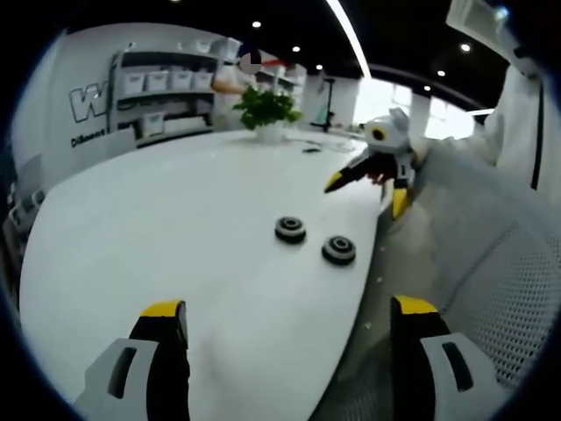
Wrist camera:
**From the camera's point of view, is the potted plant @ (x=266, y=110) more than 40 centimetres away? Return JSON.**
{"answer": true}

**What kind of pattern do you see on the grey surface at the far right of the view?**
Small dots in a mesh-like pattern

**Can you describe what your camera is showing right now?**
A fisheye view shows a white table with two small round dark objects and a green plant on it, yellow-tipped gripper fingers in the foreground, another yellow-tipped gripper on the right, and shelves of white bins in the background.

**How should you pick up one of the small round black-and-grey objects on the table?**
Centre your open fingers around its outer rim, then close them gently and lift straight up.

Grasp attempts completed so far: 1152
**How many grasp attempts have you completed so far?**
I have completed 1152 grasp attempts so far.

